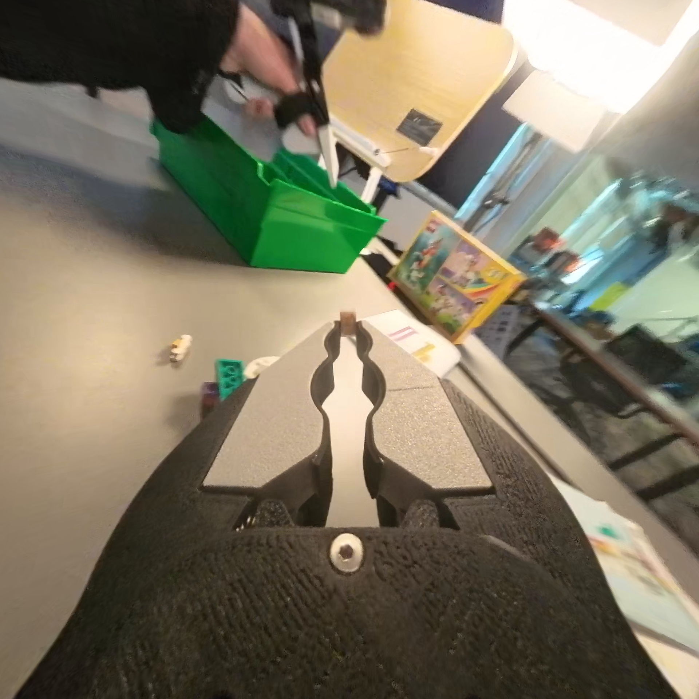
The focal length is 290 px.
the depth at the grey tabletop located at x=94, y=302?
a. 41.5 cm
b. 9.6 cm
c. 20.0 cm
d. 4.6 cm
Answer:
c.
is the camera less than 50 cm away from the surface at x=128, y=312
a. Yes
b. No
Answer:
a.
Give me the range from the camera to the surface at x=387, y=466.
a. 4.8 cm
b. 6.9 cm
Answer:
b.
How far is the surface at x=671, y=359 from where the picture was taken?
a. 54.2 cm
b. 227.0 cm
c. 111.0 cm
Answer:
b.
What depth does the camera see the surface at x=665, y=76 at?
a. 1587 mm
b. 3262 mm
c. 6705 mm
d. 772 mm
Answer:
b.
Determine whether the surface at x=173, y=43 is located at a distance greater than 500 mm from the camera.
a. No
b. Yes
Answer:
a.
